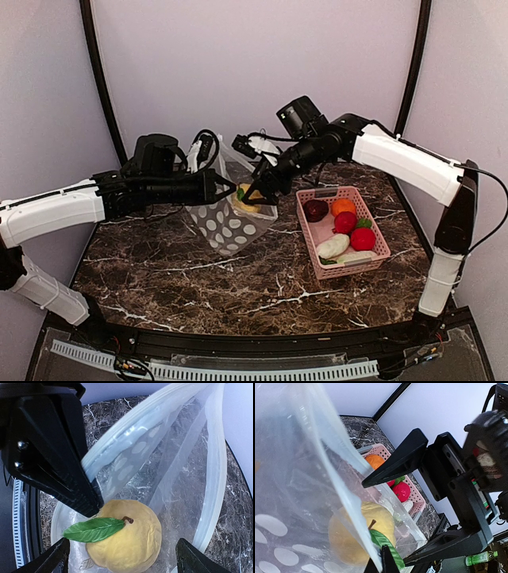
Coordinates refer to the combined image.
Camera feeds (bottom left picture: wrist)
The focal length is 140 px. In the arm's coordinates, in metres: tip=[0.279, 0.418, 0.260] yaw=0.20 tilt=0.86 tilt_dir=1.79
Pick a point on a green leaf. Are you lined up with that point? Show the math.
Green leaf: pixel (98, 529)
Spot straight below the gripper: (123, 547)
Error right in the picture: about -0.018 m
Error up in the picture: about 0.013 m
Picture right, in the arm's axes = (cos(yaw), sin(yaw)) = (cos(0.20), sin(0.20)) = (0.980, 0.199)
Picture up, in the arm's axes = (-sin(yaw), cos(yaw)) = (-0.199, 0.980)
Move = error right * picture right + error up * picture up = -0.018 * (0.980, 0.199) + 0.013 * (-0.199, 0.980) = (-0.020, 0.009) m
Goal = tip + move = (0.279, 0.418) + (-0.020, 0.009) = (0.259, 0.427) m
Distance to move = sqrt((-0.020)^2 + 0.009^2) = 0.022 m
Lined up (within 0.02 m)? 0.022 >= 0.02, so no
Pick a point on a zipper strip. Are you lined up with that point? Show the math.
Zipper strip: pixel (130, 430)
Spot straight below the gripper: (123, 547)
Error right in the picture: about 0.005 m
Error up in the picture: about 0.058 m
Picture right, in the arm's axes = (cos(yaw), sin(yaw)) = (cos(0.20), sin(0.20)) = (0.980, 0.199)
Picture up, in the arm's axes = (-sin(yaw), cos(yaw)) = (-0.199, 0.980)
Move = error right * picture right + error up * picture up = 0.005 * (0.980, 0.199) + 0.058 * (-0.199, 0.980) = (-0.007, 0.058) m
Goal = tip + move = (0.279, 0.418) + (-0.007, 0.058) = (0.272, 0.476) m
Distance to move = sqrt((-0.007)^2 + 0.058^2) = 0.058 m
Lined up (within 0.02 m)? 0.058 >= 0.02, so no
